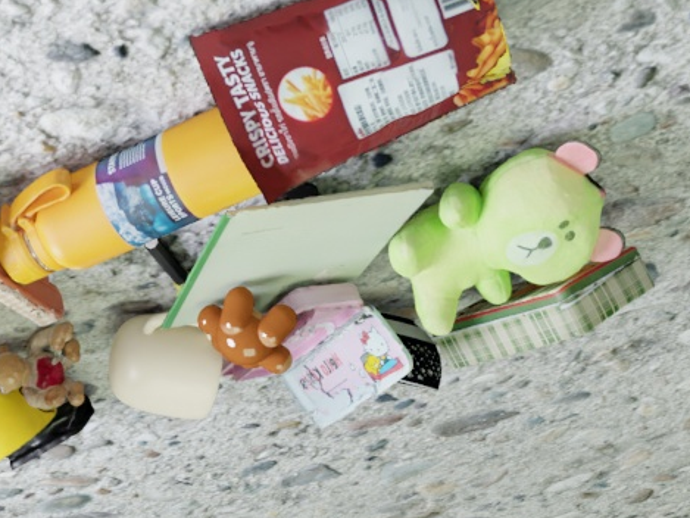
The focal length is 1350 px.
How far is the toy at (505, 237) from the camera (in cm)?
119.6
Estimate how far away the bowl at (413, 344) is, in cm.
138.5
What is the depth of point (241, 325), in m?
1.196
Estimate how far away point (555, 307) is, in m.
1.265
